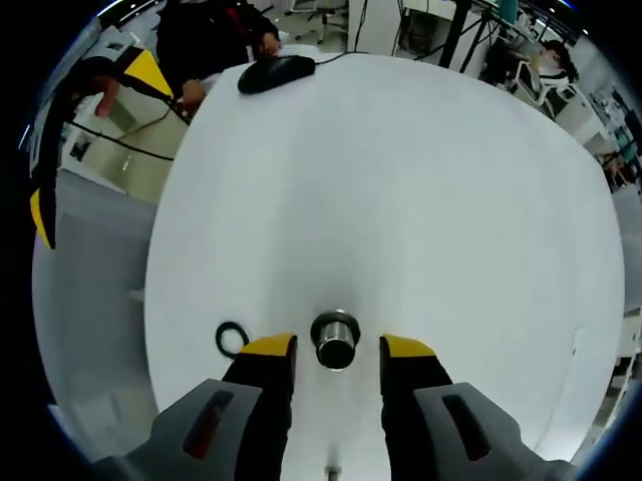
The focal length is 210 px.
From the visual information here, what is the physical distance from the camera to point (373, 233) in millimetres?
171

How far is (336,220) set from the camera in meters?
0.175

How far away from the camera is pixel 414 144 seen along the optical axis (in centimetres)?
19.0

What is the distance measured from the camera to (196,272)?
0.559 feet

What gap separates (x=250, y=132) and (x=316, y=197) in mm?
117

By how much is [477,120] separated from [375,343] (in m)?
0.300

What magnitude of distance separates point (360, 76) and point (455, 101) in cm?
13.7

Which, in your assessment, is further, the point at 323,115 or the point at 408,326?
the point at 323,115

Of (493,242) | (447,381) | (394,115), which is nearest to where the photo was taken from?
(447,381)

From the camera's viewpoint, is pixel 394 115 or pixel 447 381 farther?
pixel 394 115

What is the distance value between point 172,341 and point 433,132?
1.165 ft

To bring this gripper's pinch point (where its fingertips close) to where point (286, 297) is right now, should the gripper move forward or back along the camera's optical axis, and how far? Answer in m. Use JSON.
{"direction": "forward", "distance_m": 0.037}

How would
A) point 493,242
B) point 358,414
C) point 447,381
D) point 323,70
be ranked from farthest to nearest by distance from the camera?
1. point 323,70
2. point 493,242
3. point 358,414
4. point 447,381

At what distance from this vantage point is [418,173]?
0.182m

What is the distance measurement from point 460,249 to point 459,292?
38 millimetres

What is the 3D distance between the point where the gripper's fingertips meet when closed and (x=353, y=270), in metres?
0.060

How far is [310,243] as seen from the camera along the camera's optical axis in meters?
0.171

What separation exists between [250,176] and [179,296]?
13.7 cm

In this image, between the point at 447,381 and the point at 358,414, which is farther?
the point at 358,414

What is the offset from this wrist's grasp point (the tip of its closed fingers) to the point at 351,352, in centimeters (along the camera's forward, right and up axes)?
(-3.3, 0.7, 1.1)

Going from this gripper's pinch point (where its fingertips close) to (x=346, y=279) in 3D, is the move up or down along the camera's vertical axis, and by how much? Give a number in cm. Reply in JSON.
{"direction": "up", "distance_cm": 3.6}

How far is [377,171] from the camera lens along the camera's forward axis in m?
0.183

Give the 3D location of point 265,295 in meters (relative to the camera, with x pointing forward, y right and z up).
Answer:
(0.164, -0.051, -0.040)

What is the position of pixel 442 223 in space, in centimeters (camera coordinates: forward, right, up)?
(17.0, 10.1, 1.9)

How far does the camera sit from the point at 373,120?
0.651 feet

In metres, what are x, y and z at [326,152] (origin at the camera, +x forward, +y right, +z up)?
(0.190, -0.002, 0.088)

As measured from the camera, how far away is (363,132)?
0.195 m
